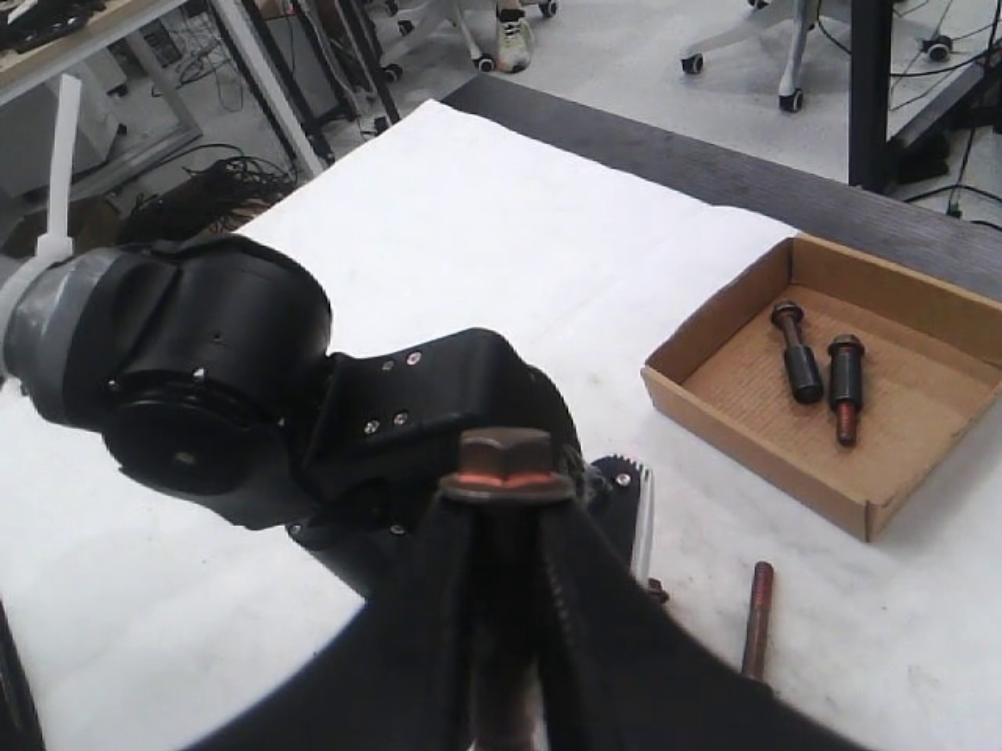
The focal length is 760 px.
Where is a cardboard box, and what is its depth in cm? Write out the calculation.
Position in the image: (750, 446)
Opposite edges: (722, 288), (960, 442)
Size in pixels = sqrt((960 - 722)**2 + (442 - 288)**2) = 283 px
Physical size ~ 16.6 cm
Distance = focal length * physical size / size in pixels = 760 * 16.6 / 283 = 44.6 cm
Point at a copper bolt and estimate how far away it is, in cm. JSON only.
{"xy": [504, 463], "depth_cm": 10.7}
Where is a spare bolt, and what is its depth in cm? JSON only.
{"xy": [755, 618], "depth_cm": 38.7}
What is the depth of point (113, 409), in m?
0.232
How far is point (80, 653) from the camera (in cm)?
50.2
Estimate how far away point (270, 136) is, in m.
2.565
